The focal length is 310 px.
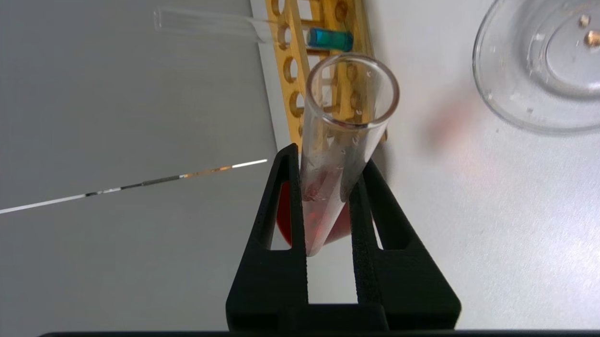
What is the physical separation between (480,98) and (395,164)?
9.7cm

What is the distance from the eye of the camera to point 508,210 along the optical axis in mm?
219

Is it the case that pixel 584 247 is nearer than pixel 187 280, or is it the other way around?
pixel 584 247

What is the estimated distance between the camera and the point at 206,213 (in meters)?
0.424

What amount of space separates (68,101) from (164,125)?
0.337 feet

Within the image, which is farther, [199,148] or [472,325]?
[199,148]

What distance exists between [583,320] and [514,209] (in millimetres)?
74

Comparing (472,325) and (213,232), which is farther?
(213,232)

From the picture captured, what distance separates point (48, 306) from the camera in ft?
1.067

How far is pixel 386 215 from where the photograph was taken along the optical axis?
0.315ft

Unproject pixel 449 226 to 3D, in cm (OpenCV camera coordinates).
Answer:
(12.6, 4.9, 26.1)

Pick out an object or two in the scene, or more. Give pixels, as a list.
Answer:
- tube [336, 153]

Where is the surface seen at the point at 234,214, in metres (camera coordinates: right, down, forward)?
(-0.095, 0.067, 0.448)

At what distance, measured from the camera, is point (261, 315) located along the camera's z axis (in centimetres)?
6.7

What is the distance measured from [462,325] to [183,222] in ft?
1.088

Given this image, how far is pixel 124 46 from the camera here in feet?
1.213

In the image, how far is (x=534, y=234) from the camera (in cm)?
20.8

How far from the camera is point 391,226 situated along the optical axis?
0.304 ft
